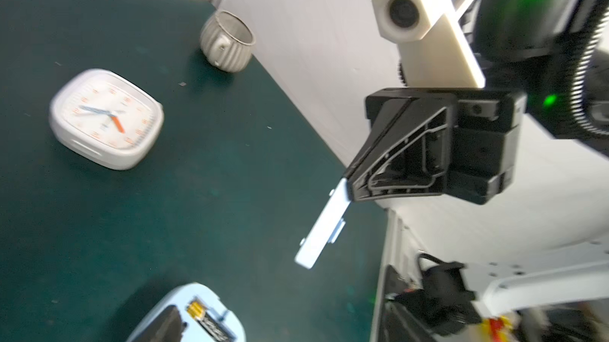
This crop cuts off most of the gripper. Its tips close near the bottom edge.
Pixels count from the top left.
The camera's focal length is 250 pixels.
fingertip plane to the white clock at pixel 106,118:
20 centimetres.
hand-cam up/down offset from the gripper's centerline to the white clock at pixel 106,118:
2 centimetres up.
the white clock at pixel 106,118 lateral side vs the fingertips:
Left.
